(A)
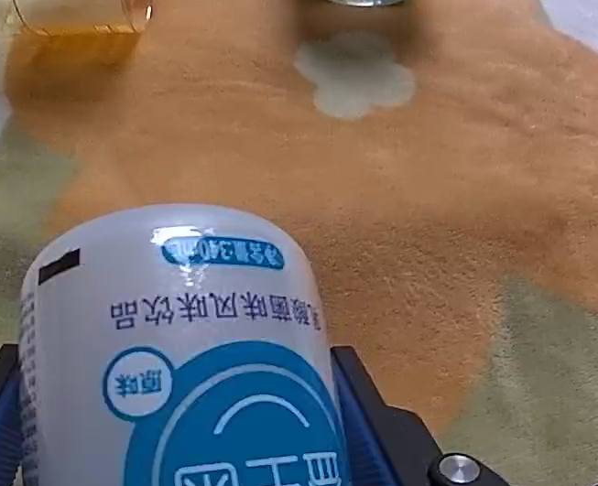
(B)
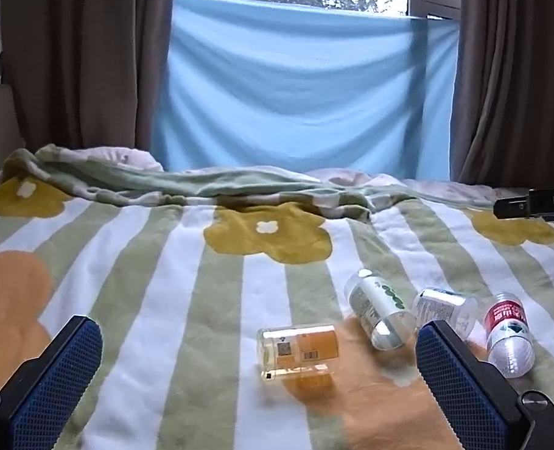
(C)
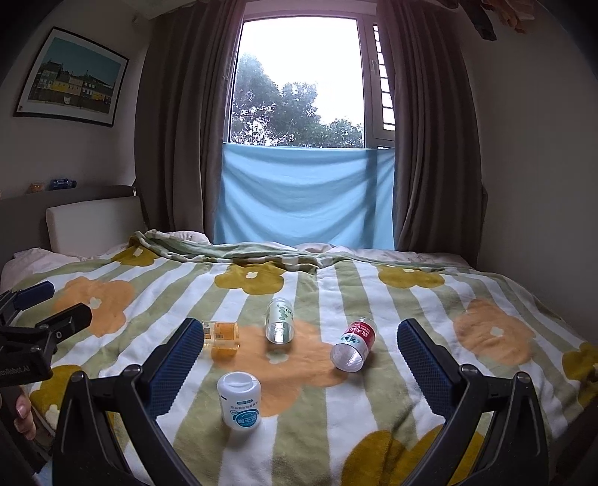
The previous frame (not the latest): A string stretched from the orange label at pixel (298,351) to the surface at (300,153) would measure 0.98 metres.
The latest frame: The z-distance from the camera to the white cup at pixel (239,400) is 0.24 metres.
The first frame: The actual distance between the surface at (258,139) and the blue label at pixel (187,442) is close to 0.13 metres.
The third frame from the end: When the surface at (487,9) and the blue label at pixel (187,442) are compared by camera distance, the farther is the surface at (487,9).
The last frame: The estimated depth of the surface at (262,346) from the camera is 0.46 metres.
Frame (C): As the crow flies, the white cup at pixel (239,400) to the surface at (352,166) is 1.28 metres.
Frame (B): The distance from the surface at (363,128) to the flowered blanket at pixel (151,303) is 1.04 metres.
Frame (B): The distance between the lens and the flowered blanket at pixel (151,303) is 0.48 metres.
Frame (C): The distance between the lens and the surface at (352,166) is 1.24 metres.
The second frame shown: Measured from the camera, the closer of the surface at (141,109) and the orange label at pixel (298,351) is the orange label at pixel (298,351).
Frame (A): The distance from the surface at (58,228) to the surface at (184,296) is 0.09 metres.
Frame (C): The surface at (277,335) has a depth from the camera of 0.47 metres.
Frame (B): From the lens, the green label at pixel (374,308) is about 0.45 metres away.
